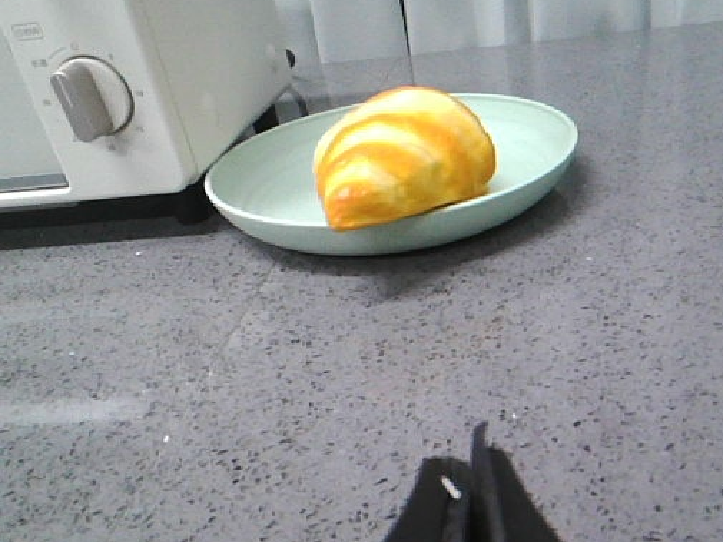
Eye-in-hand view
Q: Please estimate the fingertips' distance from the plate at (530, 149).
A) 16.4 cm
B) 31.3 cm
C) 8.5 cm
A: B
